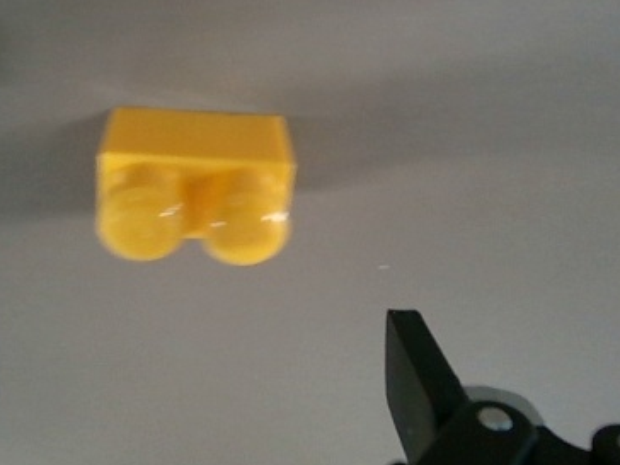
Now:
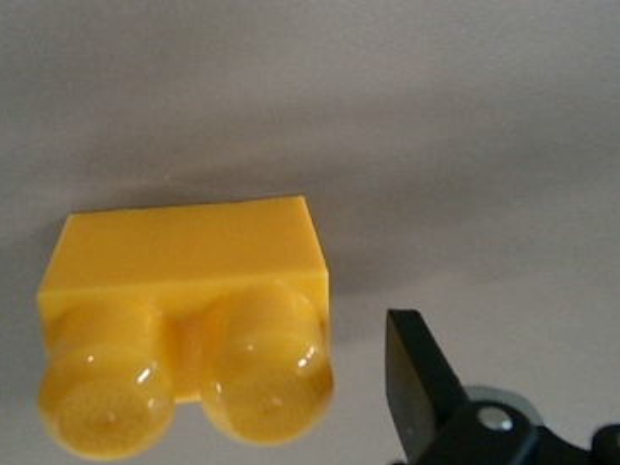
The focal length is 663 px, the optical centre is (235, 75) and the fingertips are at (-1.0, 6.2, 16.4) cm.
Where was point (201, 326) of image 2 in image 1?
[203, 188]
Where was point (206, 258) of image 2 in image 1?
[211, 146]
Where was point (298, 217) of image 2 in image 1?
[277, 129]
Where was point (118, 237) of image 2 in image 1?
[150, 126]
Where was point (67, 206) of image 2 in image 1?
[116, 100]
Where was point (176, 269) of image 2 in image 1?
[190, 150]
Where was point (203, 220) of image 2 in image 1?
[210, 122]
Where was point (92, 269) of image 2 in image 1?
[133, 143]
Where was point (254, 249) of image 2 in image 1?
[245, 145]
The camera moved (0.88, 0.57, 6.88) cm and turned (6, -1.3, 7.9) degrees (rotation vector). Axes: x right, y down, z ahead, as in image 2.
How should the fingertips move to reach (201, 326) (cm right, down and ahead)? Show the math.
In image 1: (203, 188)
Lens distortion: small
Corrected for the turn = (203, 188) rotated by (-6, 1.3, -7.9) degrees = (239, 263)
Shift in y = 263 - 326 = -63 px
Pixels from centre = 263 - 75 = 188 px
Depth = (focal length · move down - pixels from centre · move ahead) / shift = (663 · 0.57 - 188 · 6.88) / (-63) = (377.91 - 1293.44) / (-63) = -915.53 / (-63) = 14.5 cm
Right of the camera = (x - centre x) · depth / focal length = (201 - 235) · 14.5 / 663 = -0.7 cm
Down from the camera = (y - centre y) · depth / focal length = (326 - 75) · 14.5 / 663 = 5.5 cm
Offset = (right, down, depth) - fingertips = (-0.7, 5.5, 14.5) - (-1.0, 6.2, 16.4) = (0.3, -0.7, -1.9) cm
Would the fingertips close on that exact spot? yes
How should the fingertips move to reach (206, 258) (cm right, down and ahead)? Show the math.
In image 1: (211, 146)
Lens distortion: small
Corrected for the turn = (211, 146) rotated by (-6, 1.3, -7.9) degrees = (241, 219)
Shift in y = 219 - 258 = -39 px
Pixels from centre = 219 - 75 = 144 px
Depth = (focal length · move down - pixels from centre · move ahead) / shift = (663 · 0.57 - 144 · 6.88) / (-39) = (377.91 - 990.72) / (-39) = -612.81 / (-39) = 15.7 cm
Right of the camera = (x - centre x) · depth / focal length = (206 - 235) · 15.7 / 663 = -0.7 cm
Down from the camera = (y - centre y) · depth / focal length = (258 - 75) · 15.7 / 663 = 4.3 cm
Offset = (right, down, depth) - fingertips = (-0.7, 4.3, 15.7) - (-1.0, 6.2, 16.4) = (0.3, -1.9, -0.7) cm
Would the fingertips close on that exact spot? no
